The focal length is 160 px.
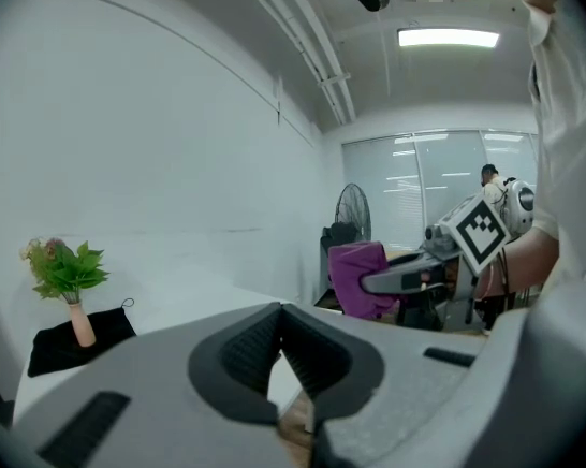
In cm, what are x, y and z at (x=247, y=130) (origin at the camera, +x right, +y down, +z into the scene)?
(-30.2, -69.4, 93.5)

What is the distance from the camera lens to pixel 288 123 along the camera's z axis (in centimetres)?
140.5

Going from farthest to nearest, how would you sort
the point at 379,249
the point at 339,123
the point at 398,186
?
1. the point at 339,123
2. the point at 398,186
3. the point at 379,249

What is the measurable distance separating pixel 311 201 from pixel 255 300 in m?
1.389

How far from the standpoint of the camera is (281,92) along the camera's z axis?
50.98 inches

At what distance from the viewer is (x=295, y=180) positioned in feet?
4.980

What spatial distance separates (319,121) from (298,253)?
2129 millimetres

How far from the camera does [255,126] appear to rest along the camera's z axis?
1.007 meters

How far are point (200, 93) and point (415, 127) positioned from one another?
2.557 metres

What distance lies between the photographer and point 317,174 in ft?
6.646

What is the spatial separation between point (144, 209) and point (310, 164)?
1.761 m

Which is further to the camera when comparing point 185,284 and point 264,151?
point 264,151

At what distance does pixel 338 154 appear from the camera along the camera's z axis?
2.221 metres

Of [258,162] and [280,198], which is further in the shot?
[280,198]

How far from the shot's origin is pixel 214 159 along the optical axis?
29.09 inches

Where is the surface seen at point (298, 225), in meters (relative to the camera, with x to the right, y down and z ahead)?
(0.058, -0.078, 1.561)

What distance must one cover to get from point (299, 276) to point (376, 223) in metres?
1.310

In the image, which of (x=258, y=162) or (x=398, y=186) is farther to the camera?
(x=398, y=186)

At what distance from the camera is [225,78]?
72.8 centimetres

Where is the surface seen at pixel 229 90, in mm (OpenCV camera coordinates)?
(-401, -913, 766)

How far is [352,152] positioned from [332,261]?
2455 mm

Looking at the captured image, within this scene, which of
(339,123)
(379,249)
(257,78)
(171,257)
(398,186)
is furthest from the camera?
(339,123)

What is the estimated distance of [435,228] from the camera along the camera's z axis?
18.7cm
